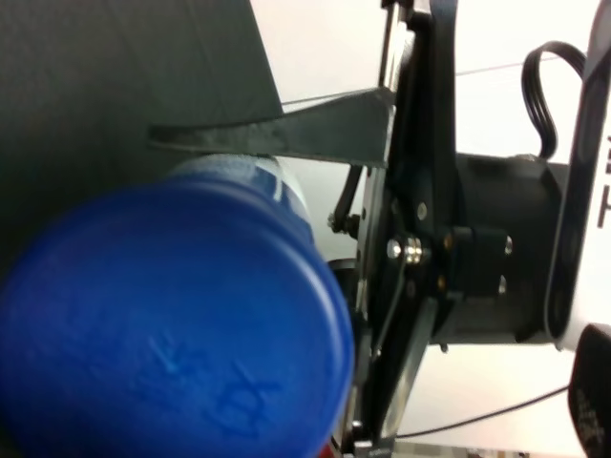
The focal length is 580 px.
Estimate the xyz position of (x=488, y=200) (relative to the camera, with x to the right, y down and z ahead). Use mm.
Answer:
(63, -9, 199)

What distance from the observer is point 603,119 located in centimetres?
16.3

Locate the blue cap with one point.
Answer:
(171, 316)

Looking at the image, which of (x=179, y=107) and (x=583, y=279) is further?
(x=179, y=107)

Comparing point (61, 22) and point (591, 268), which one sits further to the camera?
point (61, 22)

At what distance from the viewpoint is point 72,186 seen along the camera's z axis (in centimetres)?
33.8

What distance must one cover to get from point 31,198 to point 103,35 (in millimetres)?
115

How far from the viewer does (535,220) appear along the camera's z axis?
0.669ft

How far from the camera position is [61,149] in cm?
33.1

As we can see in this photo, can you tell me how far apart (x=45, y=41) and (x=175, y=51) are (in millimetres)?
118

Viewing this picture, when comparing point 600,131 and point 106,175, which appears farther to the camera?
point 106,175

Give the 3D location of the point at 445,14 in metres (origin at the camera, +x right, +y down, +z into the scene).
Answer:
(0.046, -0.069, 0.191)

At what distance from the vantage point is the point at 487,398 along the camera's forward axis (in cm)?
83.9

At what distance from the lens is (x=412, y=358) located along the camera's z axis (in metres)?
0.197

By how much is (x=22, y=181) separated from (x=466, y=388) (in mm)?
706

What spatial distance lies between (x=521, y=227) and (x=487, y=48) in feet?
1.961

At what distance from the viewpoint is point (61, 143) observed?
0.331 m

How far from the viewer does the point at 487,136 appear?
76.9 cm
